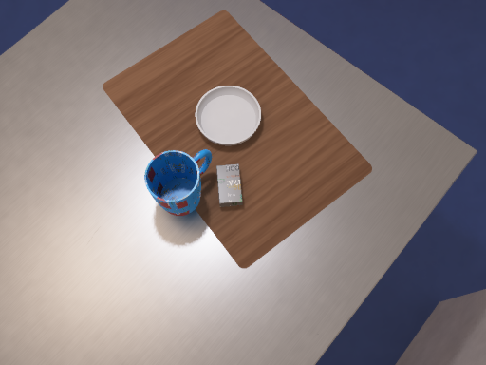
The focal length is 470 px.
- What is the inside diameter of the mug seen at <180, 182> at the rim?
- approximately 2.7 in
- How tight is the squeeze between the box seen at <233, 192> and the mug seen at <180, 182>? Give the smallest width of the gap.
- approximately 0.5 in
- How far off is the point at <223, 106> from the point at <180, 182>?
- approximately 5.8 in
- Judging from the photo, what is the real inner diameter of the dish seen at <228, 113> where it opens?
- approximately 3.9 in
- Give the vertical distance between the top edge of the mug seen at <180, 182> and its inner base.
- approximately 3.3 in
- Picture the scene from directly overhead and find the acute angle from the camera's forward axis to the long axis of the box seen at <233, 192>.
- approximately 5°
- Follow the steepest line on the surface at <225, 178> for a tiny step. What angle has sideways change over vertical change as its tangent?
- approximately 90°
